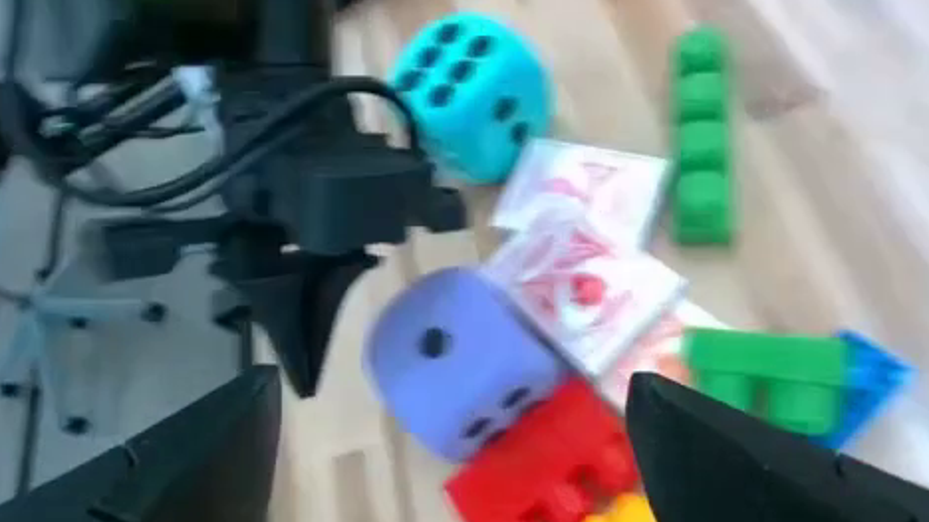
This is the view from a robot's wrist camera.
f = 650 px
1. Scanning the photo from top to bottom, which of the purple die near (463, 368) or the green brick near (705, 195) would you reach last?
the purple die
2. If this photo were rotated 180 degrees, which side of the teal die near (467, 74) would the lime eight-stud brick near (701, 60) be on: right or left?
left
3. On which side should I place a label so it stays clear of the green brick near (705, 195), left or right?
left
4. After turning the printed photo 360 degrees, which side of the teal die near (467, 74) is the green brick near (705, 195) on, left or right?
right
